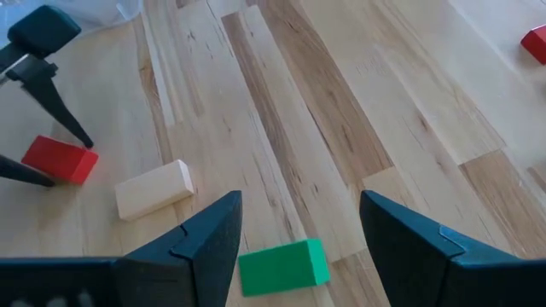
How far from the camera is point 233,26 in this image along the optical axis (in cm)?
30.7

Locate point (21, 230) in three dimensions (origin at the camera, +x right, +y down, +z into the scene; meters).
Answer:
(-0.232, 0.069, 0.247)

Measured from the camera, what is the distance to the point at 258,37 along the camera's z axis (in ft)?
0.972

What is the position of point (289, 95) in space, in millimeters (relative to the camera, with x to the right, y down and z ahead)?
(10, -55, 264)

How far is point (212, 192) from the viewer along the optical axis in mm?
238

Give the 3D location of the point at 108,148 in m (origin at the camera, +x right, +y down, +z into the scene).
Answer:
(-0.166, -0.005, 0.268)

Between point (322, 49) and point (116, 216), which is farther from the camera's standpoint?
point (322, 49)

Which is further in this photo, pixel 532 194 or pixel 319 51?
pixel 319 51

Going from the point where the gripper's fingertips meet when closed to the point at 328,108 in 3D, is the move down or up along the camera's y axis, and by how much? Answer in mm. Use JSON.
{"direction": "up", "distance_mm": 60}

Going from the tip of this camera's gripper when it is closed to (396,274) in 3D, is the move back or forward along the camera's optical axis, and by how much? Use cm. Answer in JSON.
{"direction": "back", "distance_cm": 2.9}

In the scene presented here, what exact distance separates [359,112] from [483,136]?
10.1cm

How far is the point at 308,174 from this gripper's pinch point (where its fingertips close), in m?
0.125

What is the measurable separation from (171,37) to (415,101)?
268mm

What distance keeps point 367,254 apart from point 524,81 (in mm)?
206

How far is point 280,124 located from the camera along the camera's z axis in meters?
0.254

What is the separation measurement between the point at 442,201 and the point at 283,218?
0.123 metres

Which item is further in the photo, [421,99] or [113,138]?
[113,138]

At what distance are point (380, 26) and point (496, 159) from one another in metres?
0.165

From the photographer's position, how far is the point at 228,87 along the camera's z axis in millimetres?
277

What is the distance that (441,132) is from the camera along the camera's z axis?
232mm

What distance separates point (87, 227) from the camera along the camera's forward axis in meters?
0.240

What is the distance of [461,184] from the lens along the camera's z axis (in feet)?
0.703

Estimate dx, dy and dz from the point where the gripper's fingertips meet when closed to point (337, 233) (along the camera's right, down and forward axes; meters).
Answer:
(0.034, 0.043, 0.104)

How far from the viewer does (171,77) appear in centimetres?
29.2

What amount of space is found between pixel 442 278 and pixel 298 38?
27.2 centimetres

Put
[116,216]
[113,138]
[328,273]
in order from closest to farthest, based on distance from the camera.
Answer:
[328,273]
[116,216]
[113,138]

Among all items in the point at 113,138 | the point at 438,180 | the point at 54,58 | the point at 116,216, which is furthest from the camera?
the point at 54,58
